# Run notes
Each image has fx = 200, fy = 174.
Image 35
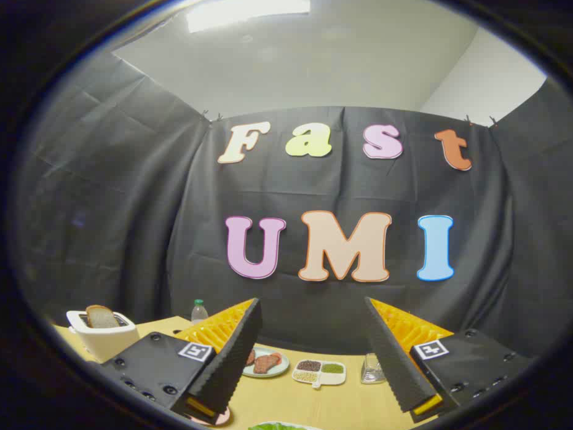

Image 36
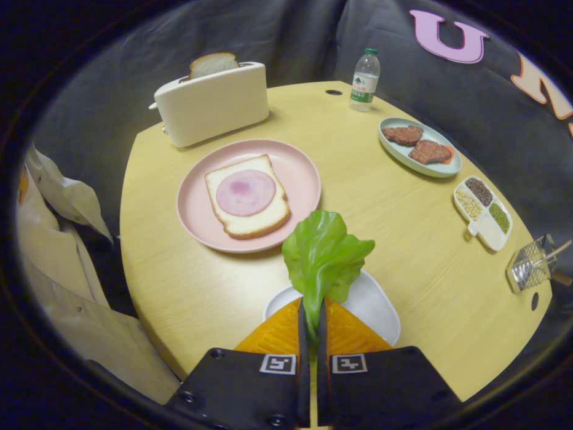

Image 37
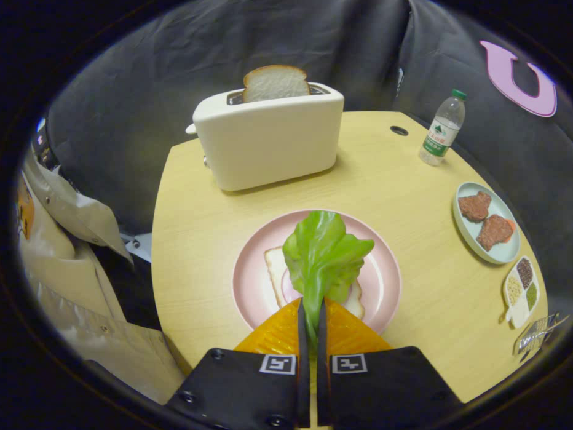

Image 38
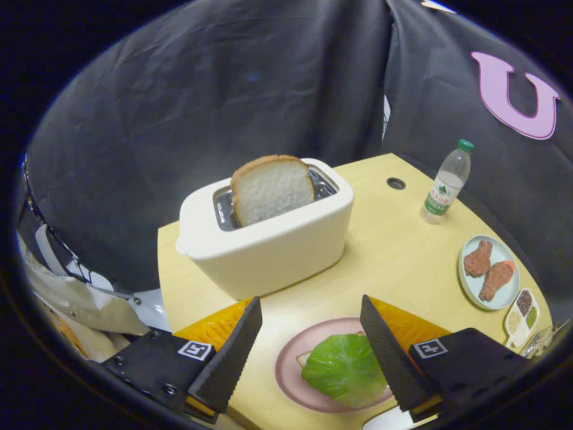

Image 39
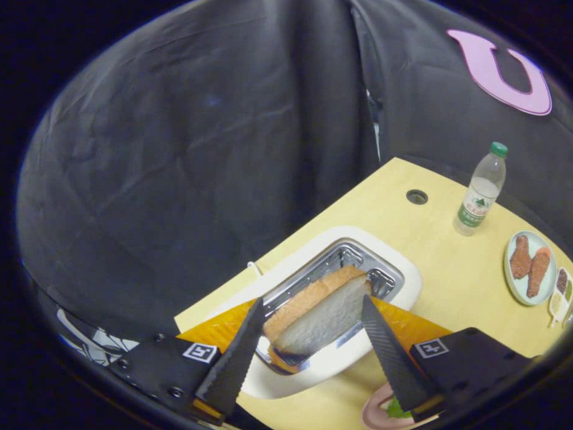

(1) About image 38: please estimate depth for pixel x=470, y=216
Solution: approximately 36.9 cm
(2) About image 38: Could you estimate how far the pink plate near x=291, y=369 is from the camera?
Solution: approximately 19.3 cm
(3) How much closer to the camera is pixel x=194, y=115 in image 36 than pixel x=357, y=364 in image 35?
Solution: 15.8 cm
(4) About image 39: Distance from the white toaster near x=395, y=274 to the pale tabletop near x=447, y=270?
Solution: approximately 22.3 cm
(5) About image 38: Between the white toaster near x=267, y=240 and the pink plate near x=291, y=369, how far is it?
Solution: approximately 20.8 cm
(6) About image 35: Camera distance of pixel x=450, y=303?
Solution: approximately 48.0 cm
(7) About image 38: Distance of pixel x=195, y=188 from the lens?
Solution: approximately 64.6 cm
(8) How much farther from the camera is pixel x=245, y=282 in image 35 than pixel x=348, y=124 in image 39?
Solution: 25.7 cm
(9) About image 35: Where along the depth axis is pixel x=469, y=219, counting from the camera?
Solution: approximately 54.5 cm
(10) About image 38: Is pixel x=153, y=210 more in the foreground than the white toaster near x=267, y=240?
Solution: no
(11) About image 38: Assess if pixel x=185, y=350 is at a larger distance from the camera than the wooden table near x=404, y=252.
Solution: no
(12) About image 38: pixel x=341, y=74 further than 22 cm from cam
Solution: yes
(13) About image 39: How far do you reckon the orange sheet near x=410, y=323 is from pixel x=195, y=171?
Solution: approximately 50.2 cm
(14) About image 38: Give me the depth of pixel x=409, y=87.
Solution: approximately 43.2 cm
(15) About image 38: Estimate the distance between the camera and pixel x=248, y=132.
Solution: approximately 56.5 cm
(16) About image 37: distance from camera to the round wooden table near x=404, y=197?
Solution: approximately 31.4 cm
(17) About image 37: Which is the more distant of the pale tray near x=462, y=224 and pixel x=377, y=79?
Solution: pixel x=377, y=79
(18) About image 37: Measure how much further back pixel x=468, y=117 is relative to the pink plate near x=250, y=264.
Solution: approximately 10.8 cm
